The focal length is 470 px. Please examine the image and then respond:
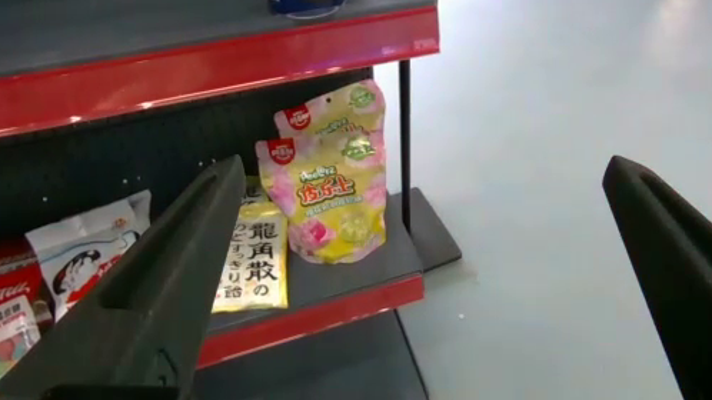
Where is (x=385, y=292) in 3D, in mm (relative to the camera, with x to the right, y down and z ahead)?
(46, 139, 710)

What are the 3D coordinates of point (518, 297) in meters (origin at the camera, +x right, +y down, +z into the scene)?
(0.436, 0.262, 1.235)

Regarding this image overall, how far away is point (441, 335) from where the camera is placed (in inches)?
46.36

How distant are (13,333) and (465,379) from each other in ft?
2.876

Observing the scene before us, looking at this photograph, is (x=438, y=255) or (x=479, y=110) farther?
(x=479, y=110)

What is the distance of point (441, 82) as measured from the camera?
1846mm

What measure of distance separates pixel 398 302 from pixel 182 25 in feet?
1.629

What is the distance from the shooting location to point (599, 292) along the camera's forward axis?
1.235 m

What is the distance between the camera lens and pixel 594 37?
2036 millimetres

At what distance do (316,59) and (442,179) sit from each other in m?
1.181

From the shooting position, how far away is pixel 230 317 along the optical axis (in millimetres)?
677

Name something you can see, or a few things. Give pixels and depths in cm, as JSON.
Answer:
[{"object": "snack bags", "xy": [323, 189], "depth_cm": 65.4}]

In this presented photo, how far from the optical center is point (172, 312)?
8.5 cm

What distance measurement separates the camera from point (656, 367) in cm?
109.9

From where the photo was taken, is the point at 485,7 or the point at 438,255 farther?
the point at 485,7

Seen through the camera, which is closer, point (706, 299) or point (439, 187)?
point (706, 299)

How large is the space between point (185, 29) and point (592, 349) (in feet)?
3.823

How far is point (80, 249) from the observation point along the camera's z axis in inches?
28.36
